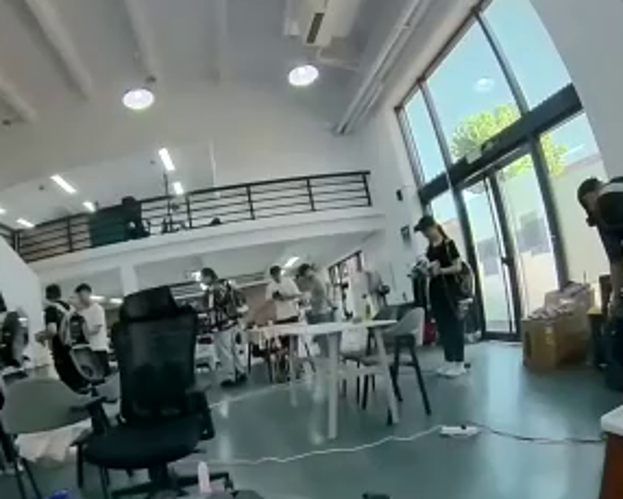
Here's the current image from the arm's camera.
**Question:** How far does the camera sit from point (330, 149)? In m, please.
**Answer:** Looks like 6.969 meters.

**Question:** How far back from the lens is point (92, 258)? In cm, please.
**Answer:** About 510.1 centimeters.

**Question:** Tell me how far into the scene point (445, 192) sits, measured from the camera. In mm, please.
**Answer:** Its depth is about 5479 millimeters.

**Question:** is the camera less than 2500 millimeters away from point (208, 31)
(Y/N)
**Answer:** N

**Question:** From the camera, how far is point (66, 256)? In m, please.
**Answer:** I'd estimate 4.962 meters.

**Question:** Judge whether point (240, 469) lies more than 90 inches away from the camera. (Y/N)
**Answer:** N

